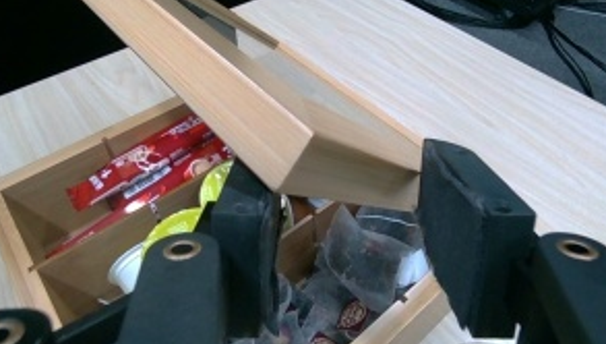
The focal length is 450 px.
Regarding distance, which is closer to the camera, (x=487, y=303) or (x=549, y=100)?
(x=487, y=303)

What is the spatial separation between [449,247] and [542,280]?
0.020 metres

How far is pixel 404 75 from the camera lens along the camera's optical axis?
474mm

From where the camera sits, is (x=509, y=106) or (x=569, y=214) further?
(x=509, y=106)

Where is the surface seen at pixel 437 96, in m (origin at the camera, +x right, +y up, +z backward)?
(0.137, 0.077, -0.452)

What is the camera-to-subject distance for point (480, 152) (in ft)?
1.317

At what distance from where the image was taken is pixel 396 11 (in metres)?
0.561

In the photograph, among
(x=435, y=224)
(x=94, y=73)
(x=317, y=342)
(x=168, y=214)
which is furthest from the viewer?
(x=94, y=73)

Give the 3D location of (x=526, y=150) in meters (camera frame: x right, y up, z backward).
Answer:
(0.203, 0.020, -0.403)

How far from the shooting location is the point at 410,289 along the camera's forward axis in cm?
25.3

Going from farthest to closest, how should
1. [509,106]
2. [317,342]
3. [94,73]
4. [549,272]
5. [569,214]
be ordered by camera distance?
[94,73] > [509,106] > [569,214] > [317,342] > [549,272]

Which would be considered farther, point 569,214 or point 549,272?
point 569,214

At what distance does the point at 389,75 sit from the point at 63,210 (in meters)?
0.330

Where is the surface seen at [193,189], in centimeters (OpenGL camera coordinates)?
(-6.9, -1.1, -28.5)

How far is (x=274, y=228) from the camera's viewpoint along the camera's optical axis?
8.1 centimetres

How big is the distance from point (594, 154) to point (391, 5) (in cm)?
30.4

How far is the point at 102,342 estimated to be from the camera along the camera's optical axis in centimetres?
6.4

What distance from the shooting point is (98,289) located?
0.935ft

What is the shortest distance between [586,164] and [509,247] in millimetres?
387

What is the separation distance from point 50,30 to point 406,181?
94.5cm

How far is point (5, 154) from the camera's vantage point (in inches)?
15.83

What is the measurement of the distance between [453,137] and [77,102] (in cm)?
36.8

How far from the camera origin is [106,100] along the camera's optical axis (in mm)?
450
